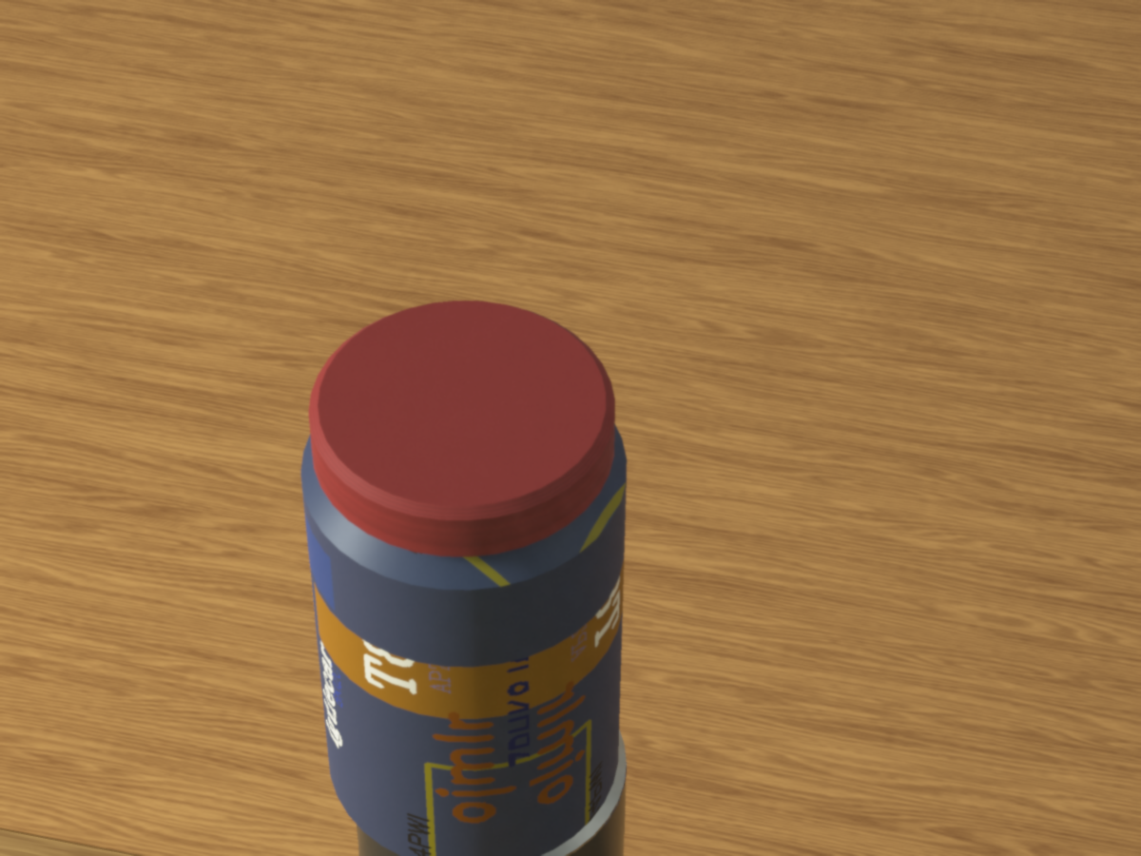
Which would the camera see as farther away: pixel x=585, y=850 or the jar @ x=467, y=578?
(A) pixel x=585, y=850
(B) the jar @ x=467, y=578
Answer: A
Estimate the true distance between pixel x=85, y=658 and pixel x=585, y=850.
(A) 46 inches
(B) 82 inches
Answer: A
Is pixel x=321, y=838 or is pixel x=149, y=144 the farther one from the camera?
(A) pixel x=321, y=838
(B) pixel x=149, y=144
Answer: B
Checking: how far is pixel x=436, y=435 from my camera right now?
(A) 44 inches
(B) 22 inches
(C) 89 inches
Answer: B
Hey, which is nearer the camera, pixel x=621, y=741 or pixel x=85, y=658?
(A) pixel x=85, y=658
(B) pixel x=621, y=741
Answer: B
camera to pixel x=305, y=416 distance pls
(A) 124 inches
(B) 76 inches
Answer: B
